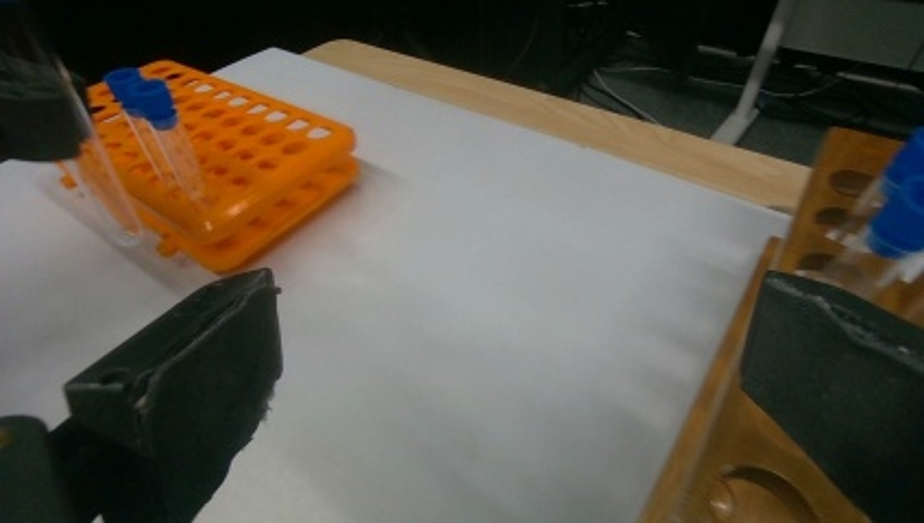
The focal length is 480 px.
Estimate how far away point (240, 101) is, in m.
0.360
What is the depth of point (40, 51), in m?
0.156
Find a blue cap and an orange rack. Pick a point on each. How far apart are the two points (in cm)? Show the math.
Blue cap: at (896, 225), depth ≈ 12.7 cm
Orange rack: at (273, 149), depth ≈ 30.3 cm
Gap in the image plane ≈ 24.6 cm
Depth gap = 30.3 - 12.7 = 17.6 cm
Distance = √(gap in the image plane² + depth gap²) = √(24.6² + 17.6²) = 30.2 cm
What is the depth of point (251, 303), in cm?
7.4
